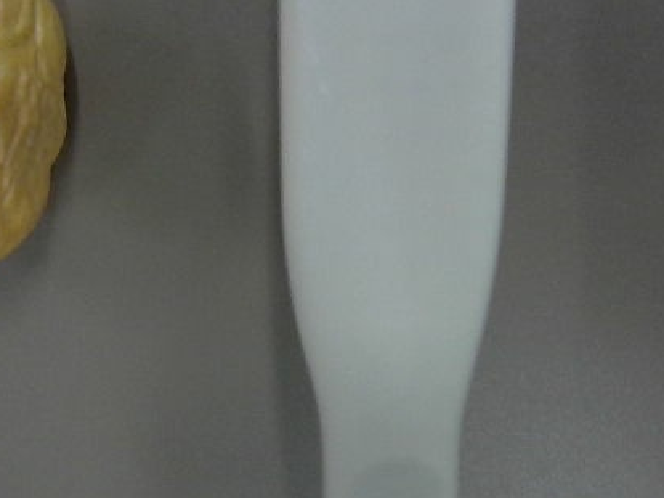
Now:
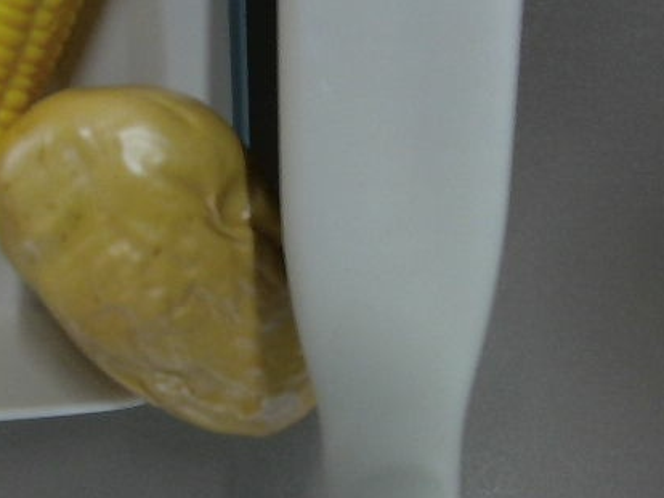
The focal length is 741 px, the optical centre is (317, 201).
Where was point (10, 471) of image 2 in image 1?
out of view
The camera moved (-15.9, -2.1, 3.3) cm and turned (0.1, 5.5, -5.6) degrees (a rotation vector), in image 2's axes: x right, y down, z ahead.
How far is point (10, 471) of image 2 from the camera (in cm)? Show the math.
Match in image 1: out of view, so can't triangulate
Estimated depth ≈ 23.2 cm
